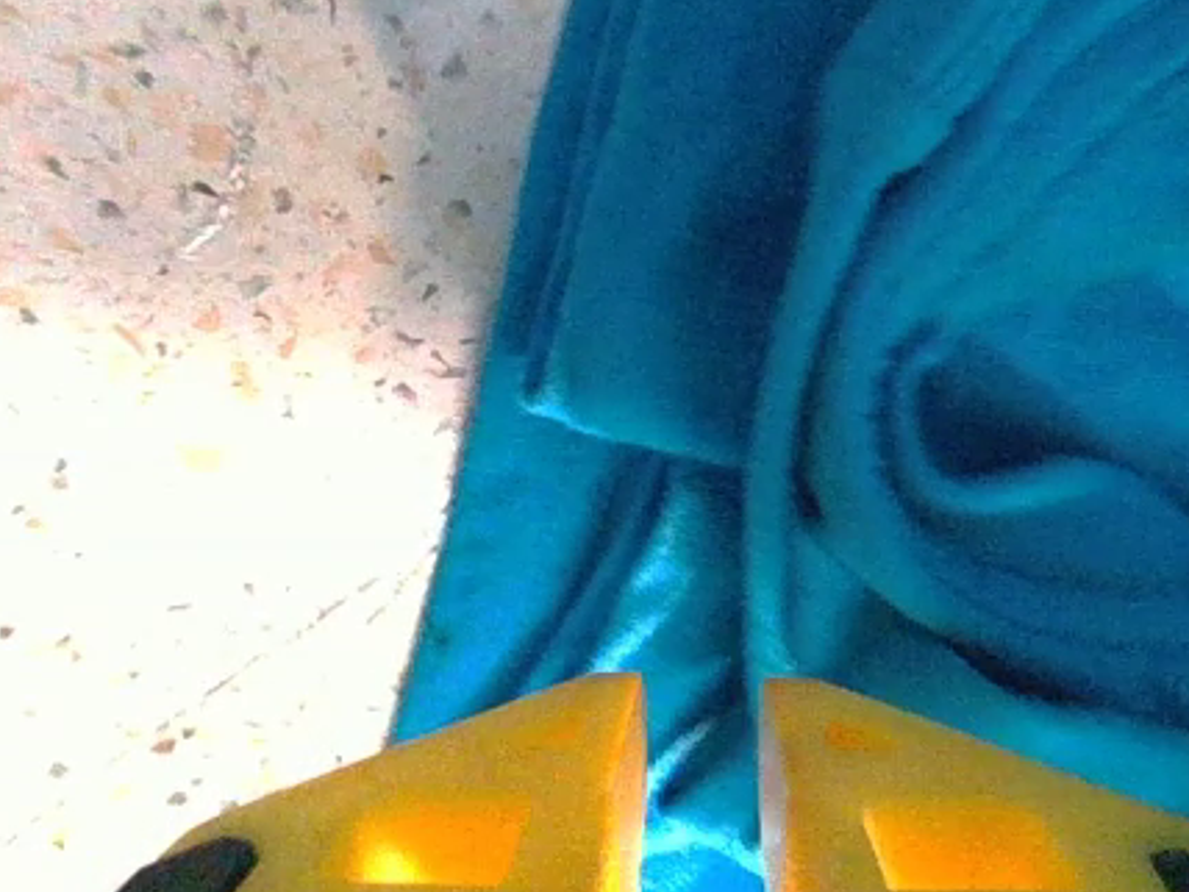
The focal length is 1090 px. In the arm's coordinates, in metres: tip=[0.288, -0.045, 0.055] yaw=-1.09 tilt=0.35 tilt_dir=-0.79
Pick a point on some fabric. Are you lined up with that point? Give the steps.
Fabric: pixel (1034, 332)
Going straight down, the gripper lands at: (584, 498)
Offset right in the image ~ 0.049 m
Offset up in the image ~ 0.022 m
Image right, in the arm's axes = (cos(yaw), sin(yaw)) = (cos(-1.09), sin(-1.09)) = (0.462, -0.887)
Image up, in the arm's axes = (-sin(yaw), cos(yaw)) = (0.887, 0.462)
Move = offset right * image right + offset up * image up = 0.049 * (0.462, -0.887) + 0.022 * (0.887, 0.462) = (0.042, -0.033) m
Target = tip + move = (0.288, -0.045) + (0.042, -0.033) = (0.330, -0.078) m
Length of the move = sqrt(0.042**2 + (-0.033)**2) = 0.053 m
Lined up (within 0.02 m)? 0.053 >= 0.02, so no
